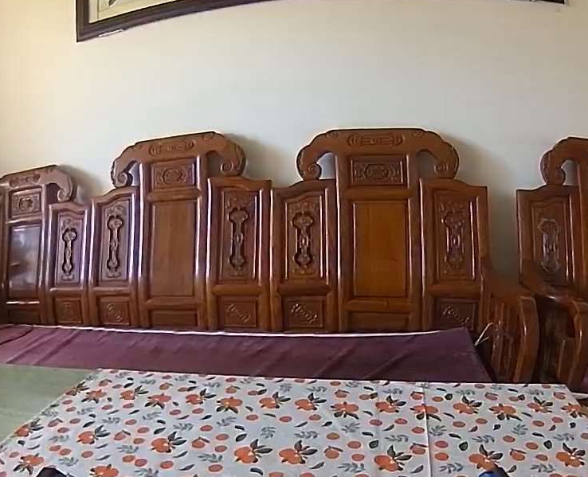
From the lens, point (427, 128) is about 61.4 in away.
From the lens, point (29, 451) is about 25.9 in away.
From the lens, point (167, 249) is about 66.8 in away.
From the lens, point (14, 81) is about 73.1 in away.
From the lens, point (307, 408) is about 31.4 in away.
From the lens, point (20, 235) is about 73.3 in away.
